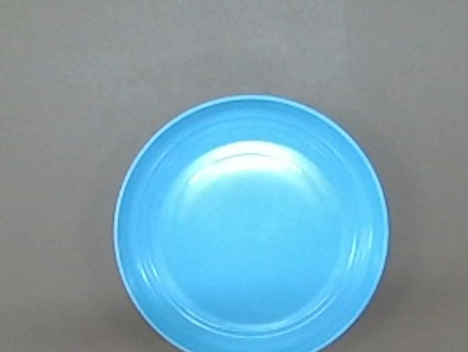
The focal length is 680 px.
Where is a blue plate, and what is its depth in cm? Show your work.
Pixel: (250, 208)
Opposite edges: (115, 231), (387, 231)
Size in the image = 387 - 115 = 272 px
Real size ≈ 19.7 cm
Depth = focal length * real size / size in the image = 680 * 19.7 / 272 = 49.2 cm
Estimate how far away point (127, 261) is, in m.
0.499
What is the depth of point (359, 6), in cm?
48.6
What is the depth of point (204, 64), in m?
0.495
